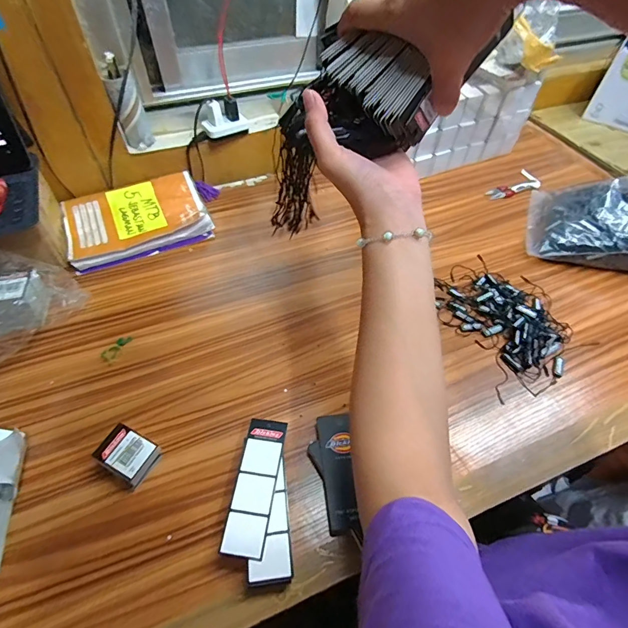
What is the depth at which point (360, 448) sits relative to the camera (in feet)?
0.944

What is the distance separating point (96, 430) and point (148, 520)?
11.5 centimetres

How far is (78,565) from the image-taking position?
34.1cm

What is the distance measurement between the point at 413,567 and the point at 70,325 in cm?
47.5

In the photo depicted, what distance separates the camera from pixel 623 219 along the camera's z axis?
544mm

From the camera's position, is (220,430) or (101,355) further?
(101,355)

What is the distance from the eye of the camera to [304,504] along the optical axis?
1.226ft

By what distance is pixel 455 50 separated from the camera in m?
0.253

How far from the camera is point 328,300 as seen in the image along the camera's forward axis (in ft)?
1.744

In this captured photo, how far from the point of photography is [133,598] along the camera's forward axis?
0.326 m

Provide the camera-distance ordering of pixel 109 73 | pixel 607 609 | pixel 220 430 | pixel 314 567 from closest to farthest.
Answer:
pixel 607 609, pixel 314 567, pixel 220 430, pixel 109 73

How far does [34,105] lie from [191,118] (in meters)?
0.219

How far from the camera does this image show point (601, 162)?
0.752 metres

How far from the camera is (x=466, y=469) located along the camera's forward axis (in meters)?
0.394

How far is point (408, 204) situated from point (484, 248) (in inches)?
14.02

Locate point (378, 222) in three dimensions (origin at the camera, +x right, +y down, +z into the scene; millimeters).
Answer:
(50, -71, 300)

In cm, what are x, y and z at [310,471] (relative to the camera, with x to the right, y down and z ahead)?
(-0.4, 16.0, 39.3)

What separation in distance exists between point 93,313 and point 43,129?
0.279 metres

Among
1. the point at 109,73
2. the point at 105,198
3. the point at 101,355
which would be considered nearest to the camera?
the point at 101,355

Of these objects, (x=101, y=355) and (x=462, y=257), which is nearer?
(x=101, y=355)

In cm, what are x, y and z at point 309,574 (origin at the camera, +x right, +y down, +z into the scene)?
(-0.4, 22.9, 34.0)

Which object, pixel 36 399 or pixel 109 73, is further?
pixel 109 73

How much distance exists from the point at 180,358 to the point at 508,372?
39.9 cm
